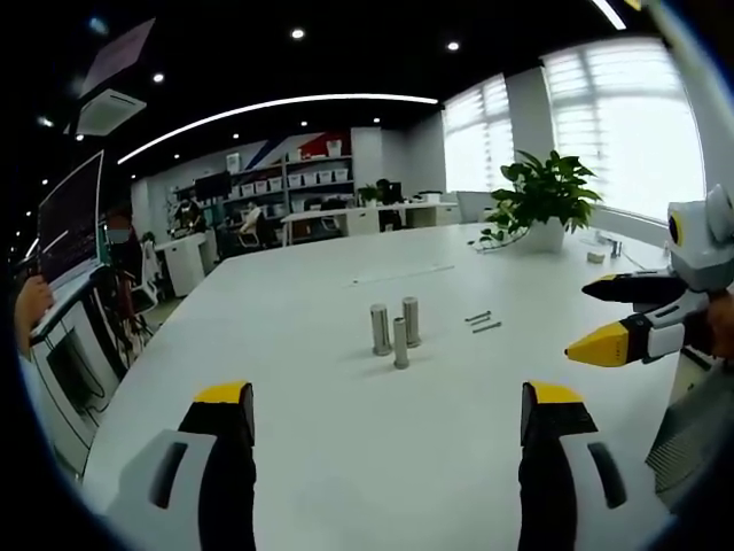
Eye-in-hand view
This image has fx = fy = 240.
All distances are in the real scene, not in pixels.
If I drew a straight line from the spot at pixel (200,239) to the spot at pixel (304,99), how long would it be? 282.3 centimeters
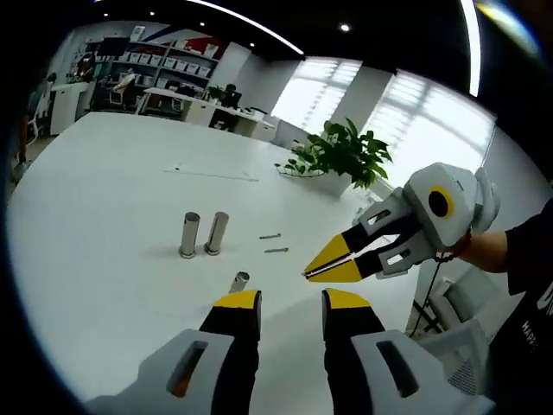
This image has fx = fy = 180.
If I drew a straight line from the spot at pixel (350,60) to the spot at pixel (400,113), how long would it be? 187.1 centimeters
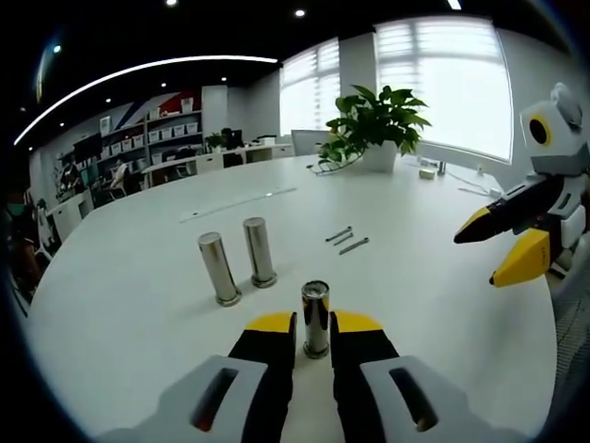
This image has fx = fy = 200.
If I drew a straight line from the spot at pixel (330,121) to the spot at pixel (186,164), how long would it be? 389.1 centimeters
